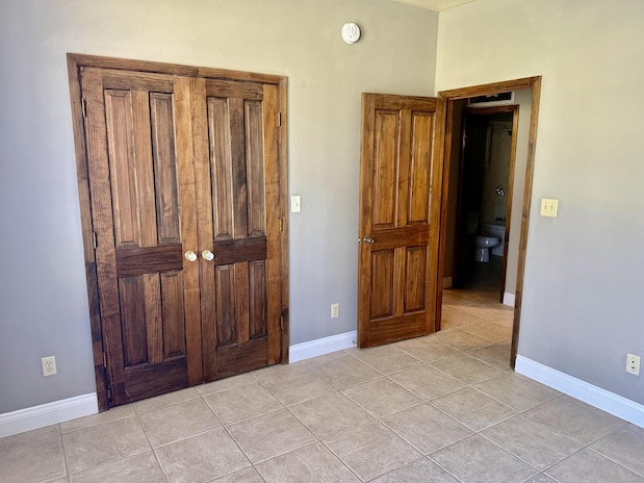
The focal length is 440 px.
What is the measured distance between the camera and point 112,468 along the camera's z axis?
2.21m

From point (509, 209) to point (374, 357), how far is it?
7.64ft

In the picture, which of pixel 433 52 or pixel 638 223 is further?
pixel 433 52

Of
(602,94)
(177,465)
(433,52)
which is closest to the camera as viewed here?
(177,465)

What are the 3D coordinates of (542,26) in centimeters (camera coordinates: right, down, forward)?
(147, -144, 293)

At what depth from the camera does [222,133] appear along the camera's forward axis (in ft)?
9.44

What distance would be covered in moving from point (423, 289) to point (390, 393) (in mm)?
1195

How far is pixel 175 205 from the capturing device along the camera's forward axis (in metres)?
2.78

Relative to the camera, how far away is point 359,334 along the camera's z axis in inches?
143

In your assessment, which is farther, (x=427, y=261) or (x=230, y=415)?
(x=427, y=261)

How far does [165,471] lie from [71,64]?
7.21 feet

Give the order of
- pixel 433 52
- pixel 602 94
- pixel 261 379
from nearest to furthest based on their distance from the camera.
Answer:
pixel 602 94 → pixel 261 379 → pixel 433 52

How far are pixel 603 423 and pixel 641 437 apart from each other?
0.62ft

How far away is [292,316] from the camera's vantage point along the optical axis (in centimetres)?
338

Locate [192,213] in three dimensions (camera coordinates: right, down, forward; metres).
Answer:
(-0.84, -0.18, 2.84)

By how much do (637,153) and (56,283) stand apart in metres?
3.41

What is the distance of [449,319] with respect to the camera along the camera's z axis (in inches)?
173

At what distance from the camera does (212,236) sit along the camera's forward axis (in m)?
2.94

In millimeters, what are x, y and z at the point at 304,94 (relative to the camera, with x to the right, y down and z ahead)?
(-128, -1062, 3160)

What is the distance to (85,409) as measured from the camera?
2.67 meters

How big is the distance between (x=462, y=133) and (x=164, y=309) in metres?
3.79

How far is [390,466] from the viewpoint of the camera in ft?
7.35
